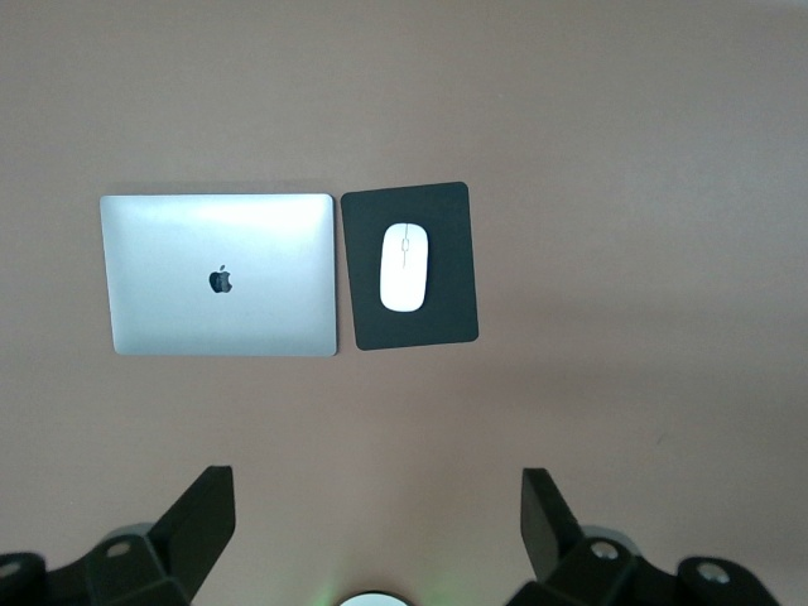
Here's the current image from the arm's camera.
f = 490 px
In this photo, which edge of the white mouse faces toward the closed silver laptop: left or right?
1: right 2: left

2

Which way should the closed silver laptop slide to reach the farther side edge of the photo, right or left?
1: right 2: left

1

